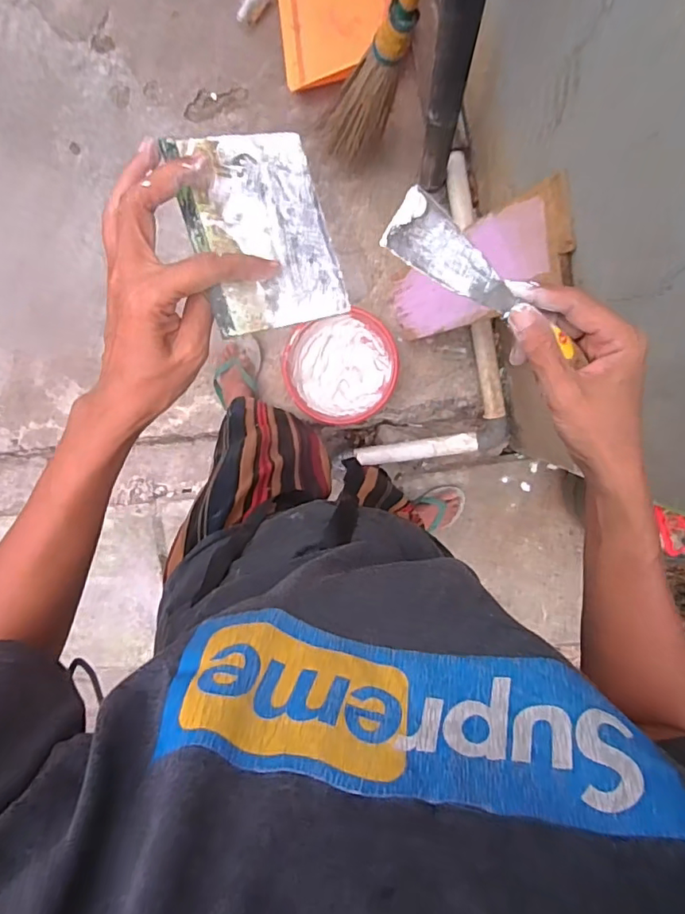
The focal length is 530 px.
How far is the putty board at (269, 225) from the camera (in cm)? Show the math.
Opposite edges: (224, 135), (283, 328)
Real size ~ 12.4 cm
Size in pixels = sqrt((283 - 224)**2 + (328 - 135)**2) = 202 px
Depth = focal length * real size / size in pixels = 530 * 12.4 / 202 = 32.5 cm
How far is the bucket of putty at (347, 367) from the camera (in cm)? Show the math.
Opposite edges: (352, 307), (352, 426)
Real size ~ 27.4 cm
Size in pixels = 426 - 307 = 119 px
Depth = focal length * real size / size in pixels = 530 * 27.4 / 119 = 122.0 cm
